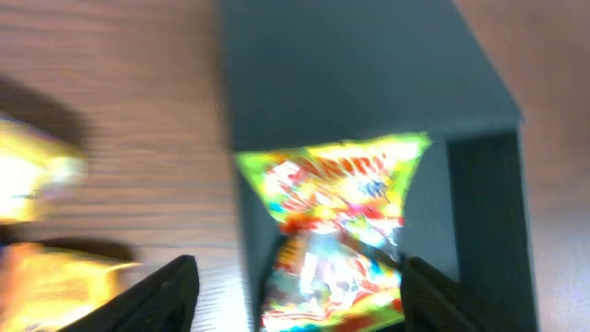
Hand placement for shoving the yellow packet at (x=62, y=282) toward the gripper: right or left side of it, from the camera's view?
left
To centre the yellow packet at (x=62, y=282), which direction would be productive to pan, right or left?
left
